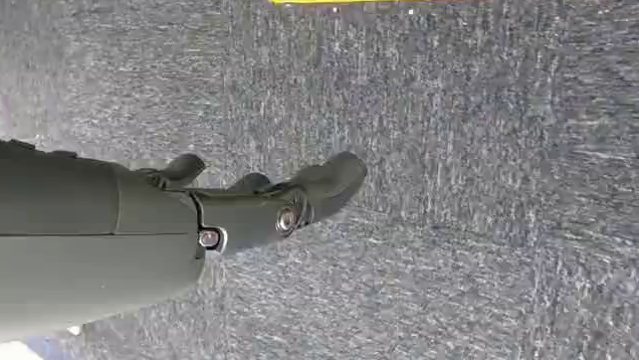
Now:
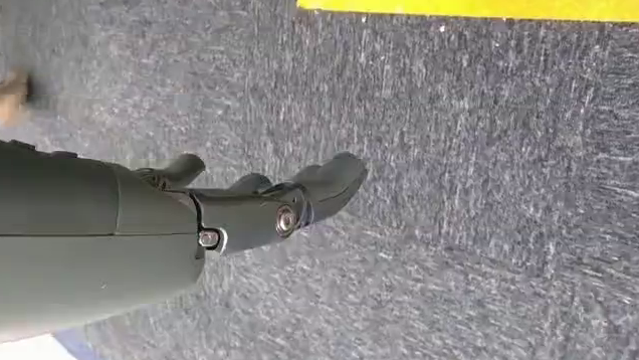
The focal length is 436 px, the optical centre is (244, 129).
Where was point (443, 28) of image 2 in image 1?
[412, 12]
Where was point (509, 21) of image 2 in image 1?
[474, 0]
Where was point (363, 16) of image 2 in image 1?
[334, 6]
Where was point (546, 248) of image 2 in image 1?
[526, 217]
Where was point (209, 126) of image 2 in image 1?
[190, 128]
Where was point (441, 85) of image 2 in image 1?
[415, 67]
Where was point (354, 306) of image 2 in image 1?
[347, 294]
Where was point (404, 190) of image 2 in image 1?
[387, 174]
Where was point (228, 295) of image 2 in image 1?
[222, 297]
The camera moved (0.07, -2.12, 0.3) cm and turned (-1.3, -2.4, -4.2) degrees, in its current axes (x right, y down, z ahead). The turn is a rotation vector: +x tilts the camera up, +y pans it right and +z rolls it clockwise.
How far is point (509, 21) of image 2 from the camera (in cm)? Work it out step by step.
In image 1: (474, 0)
Lens distortion: small
Without the rotation = (474, 0) rotated by (1.3, 2.4, 4.2) degrees = (509, 4)
Shift in y = 4 - 21 = -17 px
Pixels from centre = 4 - 129 = -125 px
Depth = (focal length * move down - pixels from centre * move ahead) / shift = (436 * (-2.12) - (-125) * 0.3) / (-17) = (-924.32 - (-37.5)) / (-17) = -886.82 / (-17) = 52.2 cm
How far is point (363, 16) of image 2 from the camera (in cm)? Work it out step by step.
In image 1: (334, 6)
Lens distortion: small
Without the rotation = (334, 6) rotated by (1.3, 2.4, 4.2) degrees = (363, 2)
Shift in y = 2 - 16 = -14 px
Pixels from centre = 2 - 129 = -127 px
Depth = (focal length * move down - pixels from centre * move ahead) / shift = (436 * (-2.12) - (-127) * 0.3) / (-14) = (-924.32 - (-38.1)) / (-14) = -886.22 / (-14) = 63.3 cm
